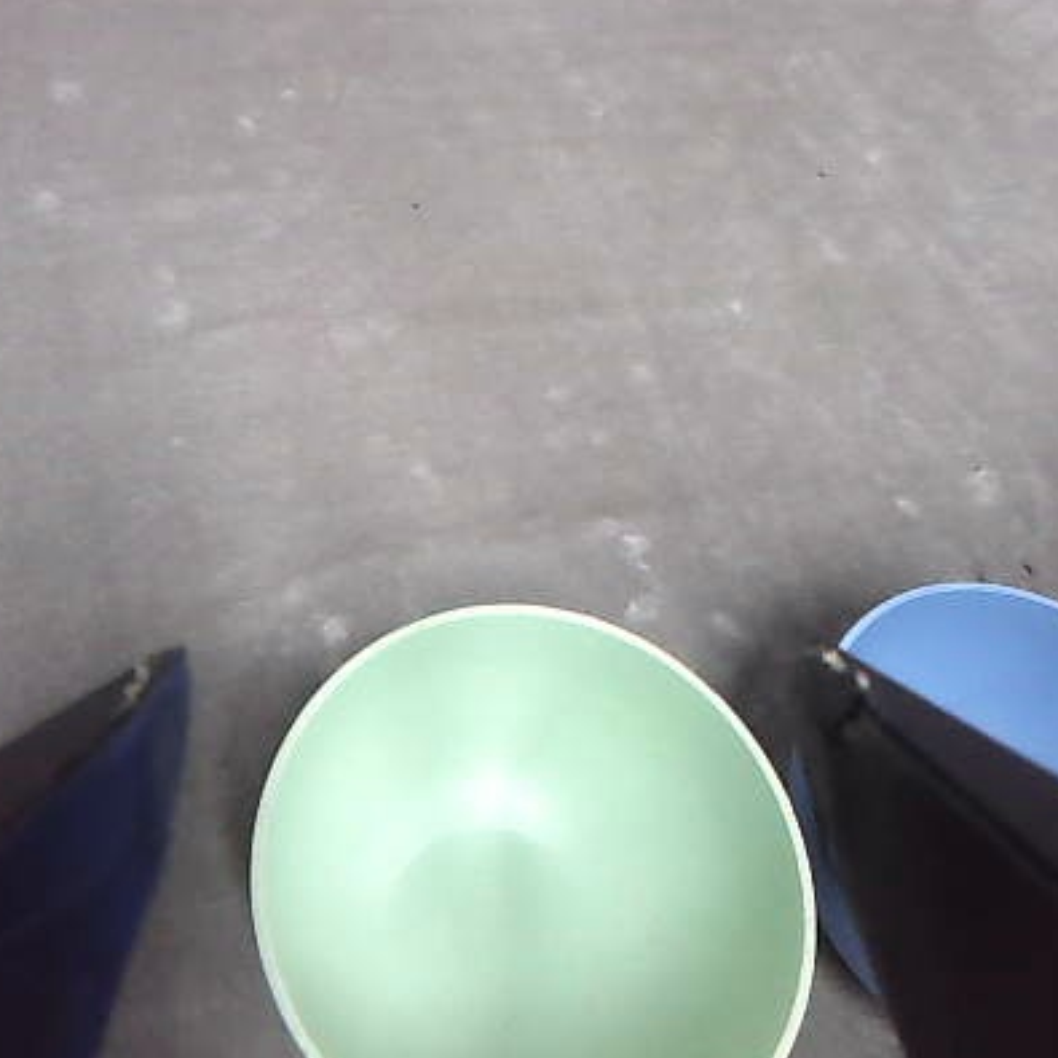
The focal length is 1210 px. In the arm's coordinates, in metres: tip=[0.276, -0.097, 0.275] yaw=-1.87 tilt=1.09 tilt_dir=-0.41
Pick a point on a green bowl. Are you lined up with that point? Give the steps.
Green bowl: pixel (534, 858)
Going straight down, the gripper lands: below the picture
Gap right in the picture ≈ 0.064 m
Gap up in the picture ≈ 0.086 m
Picture right, in the arm's axes = (cos(yaw), sin(yaw)) = (cos(-1.87), sin(-1.87)) = (-0.295, -0.956)
Picture up, in the arm's axes = (-sin(yaw), cos(yaw)) = (0.956, -0.295)
Move = gap right × picture right + gap up × picture up = 0.064 × (-0.295, -0.956) + 0.086 × (0.956, -0.295) = (0.063, -0.087) m
Goal = tip + move = (0.276, -0.097) + (0.063, -0.087) = (0.339, -0.184) m
Distance to move = √(0.063² + (-0.087)²) = 0.107 m
Lined up (within 0.02 m)? 0.107 ≥ 0.02, so no
